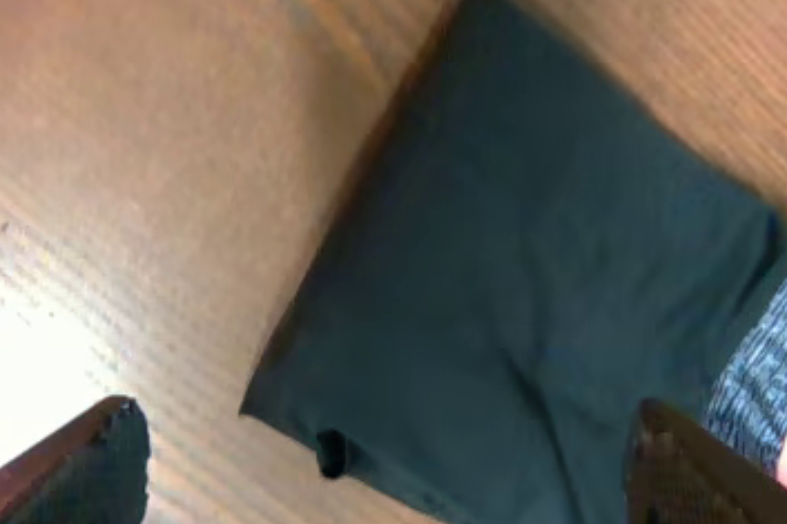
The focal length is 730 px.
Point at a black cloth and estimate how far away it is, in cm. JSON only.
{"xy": [551, 266], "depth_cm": 31.6}
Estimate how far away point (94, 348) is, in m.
0.272
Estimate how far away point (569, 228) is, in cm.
31.9
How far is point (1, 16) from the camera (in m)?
0.267
